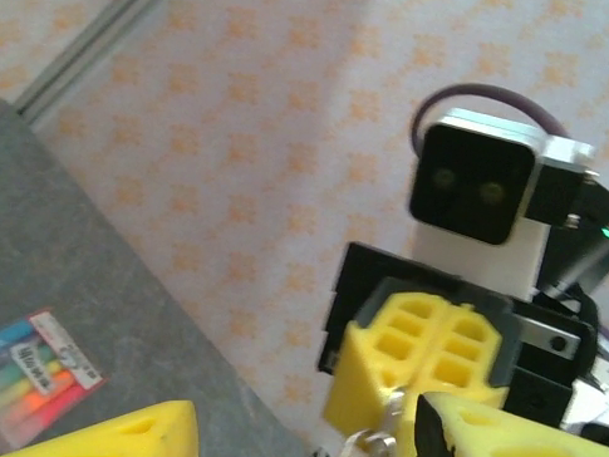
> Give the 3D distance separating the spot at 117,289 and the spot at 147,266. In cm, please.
Roughly 11.2 cm.
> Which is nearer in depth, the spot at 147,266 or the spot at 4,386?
The spot at 4,386.
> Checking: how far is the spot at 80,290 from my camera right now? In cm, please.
Roughly 57.9 cm.
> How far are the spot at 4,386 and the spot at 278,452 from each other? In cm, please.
Roughly 41.8 cm.
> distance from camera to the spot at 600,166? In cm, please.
Roughly 72.4 cm.
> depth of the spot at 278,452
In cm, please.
Roughly 69.7 cm.
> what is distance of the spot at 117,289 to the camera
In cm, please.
Roughly 64.3 cm.
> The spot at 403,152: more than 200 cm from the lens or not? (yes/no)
No.
